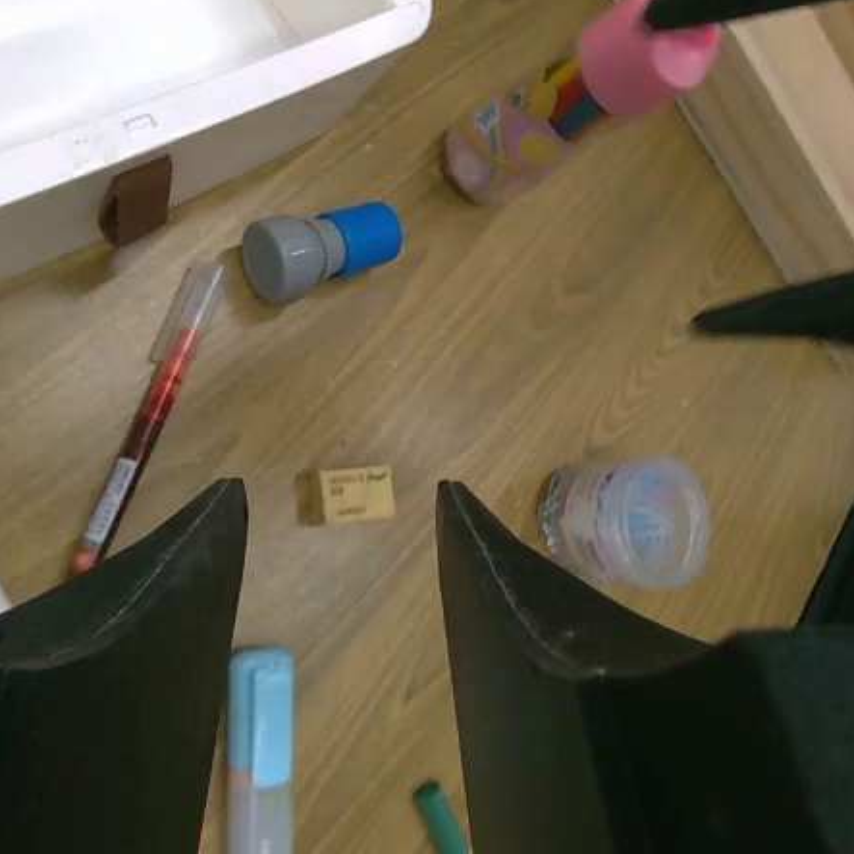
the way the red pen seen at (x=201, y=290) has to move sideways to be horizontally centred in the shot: right.
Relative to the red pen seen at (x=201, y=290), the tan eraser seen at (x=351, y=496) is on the right in the image.
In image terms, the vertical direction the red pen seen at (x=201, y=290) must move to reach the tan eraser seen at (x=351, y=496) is down.
